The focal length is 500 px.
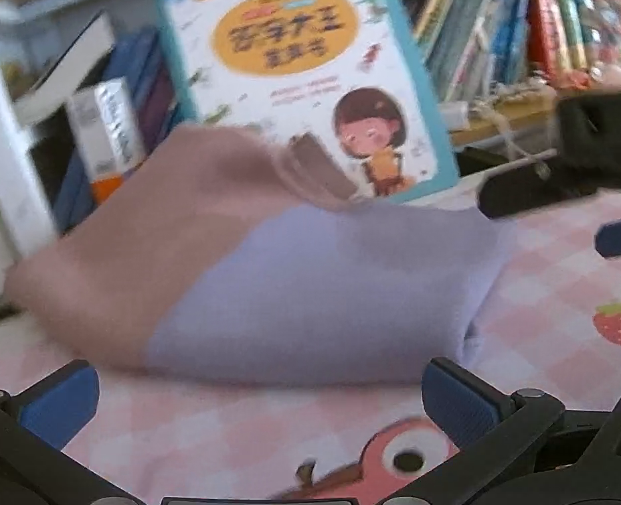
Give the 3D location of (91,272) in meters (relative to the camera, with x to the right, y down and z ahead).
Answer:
(-0.177, 0.017, 0.378)

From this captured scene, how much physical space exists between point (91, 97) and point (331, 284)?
0.965 ft

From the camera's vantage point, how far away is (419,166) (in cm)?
48.2

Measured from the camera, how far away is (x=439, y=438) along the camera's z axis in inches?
8.36

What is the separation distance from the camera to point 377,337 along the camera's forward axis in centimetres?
25.4

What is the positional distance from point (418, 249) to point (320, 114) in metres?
0.19

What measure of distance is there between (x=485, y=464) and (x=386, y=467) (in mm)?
148

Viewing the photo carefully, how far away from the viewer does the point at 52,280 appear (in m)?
0.38

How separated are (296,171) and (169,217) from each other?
0.12 meters

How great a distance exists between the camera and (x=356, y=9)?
464 mm

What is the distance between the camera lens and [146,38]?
0.48 m

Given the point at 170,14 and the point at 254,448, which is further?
the point at 170,14

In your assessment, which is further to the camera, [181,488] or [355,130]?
[355,130]

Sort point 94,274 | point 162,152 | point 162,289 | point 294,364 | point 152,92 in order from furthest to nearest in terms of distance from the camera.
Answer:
point 152,92 > point 162,152 > point 94,274 > point 162,289 > point 294,364

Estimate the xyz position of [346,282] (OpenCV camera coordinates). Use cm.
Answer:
(2.3, 1.9, 31.7)

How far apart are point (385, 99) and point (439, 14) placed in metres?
0.16

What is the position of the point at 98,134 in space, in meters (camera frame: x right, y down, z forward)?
(-0.200, -0.113, 0.437)

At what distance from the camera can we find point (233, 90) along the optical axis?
454 millimetres

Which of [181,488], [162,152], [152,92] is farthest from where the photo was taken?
[152,92]

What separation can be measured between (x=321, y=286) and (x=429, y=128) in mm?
247

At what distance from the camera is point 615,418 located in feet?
0.26

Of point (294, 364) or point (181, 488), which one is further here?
point (294, 364)

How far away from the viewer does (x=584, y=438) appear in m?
0.08
